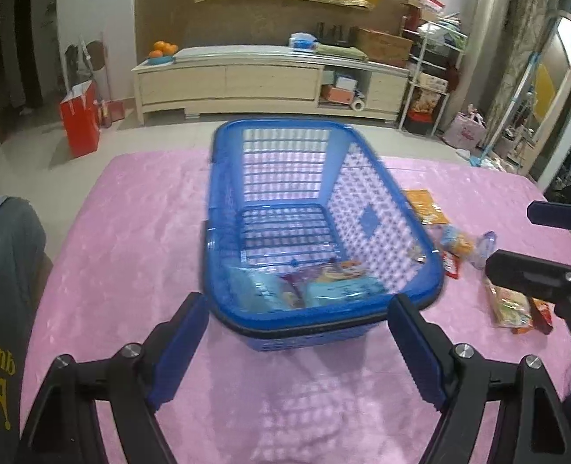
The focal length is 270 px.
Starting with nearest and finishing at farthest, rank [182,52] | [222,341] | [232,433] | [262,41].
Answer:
[232,433], [222,341], [182,52], [262,41]

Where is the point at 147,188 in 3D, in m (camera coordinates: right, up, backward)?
(-0.226, 0.069, -0.394)

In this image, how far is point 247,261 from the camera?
32.0 cm

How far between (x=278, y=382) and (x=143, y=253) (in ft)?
0.738

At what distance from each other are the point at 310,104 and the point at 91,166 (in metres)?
1.298

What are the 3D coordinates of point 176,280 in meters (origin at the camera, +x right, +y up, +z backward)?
(-0.127, -0.057, -0.290)

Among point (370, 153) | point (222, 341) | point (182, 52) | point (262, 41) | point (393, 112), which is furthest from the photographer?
point (393, 112)

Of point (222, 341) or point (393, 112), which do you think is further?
point (393, 112)

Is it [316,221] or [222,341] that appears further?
[316,221]

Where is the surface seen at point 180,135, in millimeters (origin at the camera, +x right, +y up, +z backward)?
(-578, 517, -1321)

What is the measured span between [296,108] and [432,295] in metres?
1.550

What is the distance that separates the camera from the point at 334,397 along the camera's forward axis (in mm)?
218

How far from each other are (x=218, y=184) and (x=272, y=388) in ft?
0.631

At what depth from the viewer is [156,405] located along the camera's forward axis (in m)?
0.060

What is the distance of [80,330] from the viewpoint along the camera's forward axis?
226 millimetres

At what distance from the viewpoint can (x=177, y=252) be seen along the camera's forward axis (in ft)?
1.043

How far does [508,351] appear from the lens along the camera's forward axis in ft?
0.785

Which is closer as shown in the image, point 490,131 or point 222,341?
point 222,341

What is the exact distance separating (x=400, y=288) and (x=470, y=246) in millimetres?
193

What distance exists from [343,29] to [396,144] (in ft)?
2.843

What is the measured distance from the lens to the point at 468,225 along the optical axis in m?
0.399

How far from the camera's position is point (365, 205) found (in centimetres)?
28.9

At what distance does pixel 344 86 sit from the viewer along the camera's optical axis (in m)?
1.425
